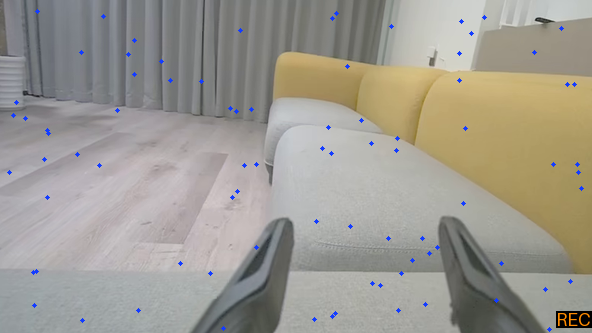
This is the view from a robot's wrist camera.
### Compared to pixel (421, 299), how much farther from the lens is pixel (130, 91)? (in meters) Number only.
3.23

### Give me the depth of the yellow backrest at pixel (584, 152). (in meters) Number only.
0.68

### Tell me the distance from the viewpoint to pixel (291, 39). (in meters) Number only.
3.57

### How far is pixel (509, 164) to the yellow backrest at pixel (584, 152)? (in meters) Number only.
0.25

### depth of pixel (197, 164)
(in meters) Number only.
2.10

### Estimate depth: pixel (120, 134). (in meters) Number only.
2.59

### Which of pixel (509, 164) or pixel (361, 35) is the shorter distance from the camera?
pixel (509, 164)

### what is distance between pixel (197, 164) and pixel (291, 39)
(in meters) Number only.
1.93

